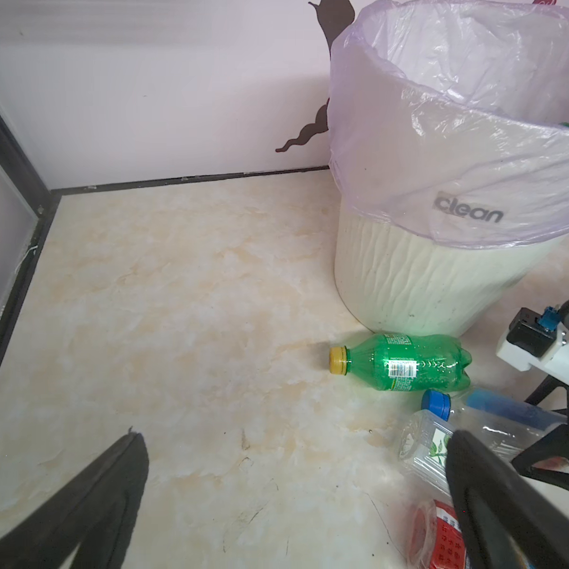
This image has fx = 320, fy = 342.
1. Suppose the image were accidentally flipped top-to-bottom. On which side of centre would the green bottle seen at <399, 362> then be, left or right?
right
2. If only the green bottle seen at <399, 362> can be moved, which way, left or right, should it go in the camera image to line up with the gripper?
left
